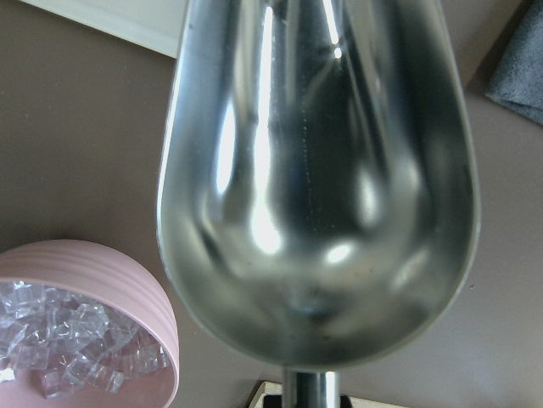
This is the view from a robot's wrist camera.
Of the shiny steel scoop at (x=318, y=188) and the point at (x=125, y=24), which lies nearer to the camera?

The shiny steel scoop at (x=318, y=188).

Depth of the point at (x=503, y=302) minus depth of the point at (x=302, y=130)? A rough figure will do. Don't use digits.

Two hundred seventy-three millimetres.

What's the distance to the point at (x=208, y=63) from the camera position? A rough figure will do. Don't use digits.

One hundred thirty-two millimetres.

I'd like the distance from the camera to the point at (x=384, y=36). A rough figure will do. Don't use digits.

One hundred thirty-six millimetres.

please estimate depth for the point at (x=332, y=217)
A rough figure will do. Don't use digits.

One hundred thirty-three millimetres.

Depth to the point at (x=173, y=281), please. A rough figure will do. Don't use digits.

One hundred twenty-eight millimetres.

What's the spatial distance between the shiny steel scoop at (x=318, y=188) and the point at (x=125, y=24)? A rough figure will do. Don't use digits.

Two hundred four millimetres.

